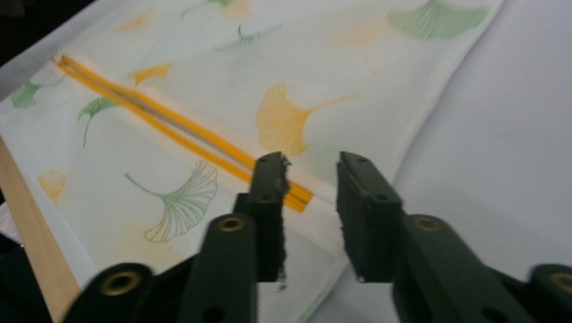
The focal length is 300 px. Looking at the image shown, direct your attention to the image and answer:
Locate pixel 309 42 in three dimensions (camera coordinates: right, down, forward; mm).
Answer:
(16, -80, 199)

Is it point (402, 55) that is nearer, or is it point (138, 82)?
point (402, 55)

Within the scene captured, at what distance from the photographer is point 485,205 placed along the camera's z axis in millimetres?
121

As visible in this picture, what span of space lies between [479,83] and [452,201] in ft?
0.223

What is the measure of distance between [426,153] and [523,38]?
0.089 meters

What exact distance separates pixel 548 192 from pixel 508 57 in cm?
7.7

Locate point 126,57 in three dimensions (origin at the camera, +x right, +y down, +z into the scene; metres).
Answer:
(-0.150, -0.098, 0.277)

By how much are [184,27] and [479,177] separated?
0.272 meters

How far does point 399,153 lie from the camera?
12.7cm

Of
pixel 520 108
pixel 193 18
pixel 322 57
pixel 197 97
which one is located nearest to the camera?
pixel 520 108

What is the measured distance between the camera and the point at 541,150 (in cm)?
12.5

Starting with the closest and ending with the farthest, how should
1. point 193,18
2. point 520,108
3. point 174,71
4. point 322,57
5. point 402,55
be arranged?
1. point 520,108
2. point 402,55
3. point 322,57
4. point 174,71
5. point 193,18

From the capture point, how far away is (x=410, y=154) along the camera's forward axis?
0.130 m

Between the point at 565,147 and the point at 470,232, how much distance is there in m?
0.055

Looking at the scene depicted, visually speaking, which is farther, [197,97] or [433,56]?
[197,97]

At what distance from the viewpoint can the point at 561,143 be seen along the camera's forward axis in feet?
0.406

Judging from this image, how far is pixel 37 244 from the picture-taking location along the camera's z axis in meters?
0.221

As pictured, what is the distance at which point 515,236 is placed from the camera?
0.369 feet

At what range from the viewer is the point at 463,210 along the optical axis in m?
0.123

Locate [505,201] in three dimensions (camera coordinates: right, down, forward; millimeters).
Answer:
(89, 16, 119)

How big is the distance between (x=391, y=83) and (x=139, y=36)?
260mm

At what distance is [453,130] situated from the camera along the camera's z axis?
0.464 ft

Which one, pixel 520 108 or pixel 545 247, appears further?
pixel 520 108
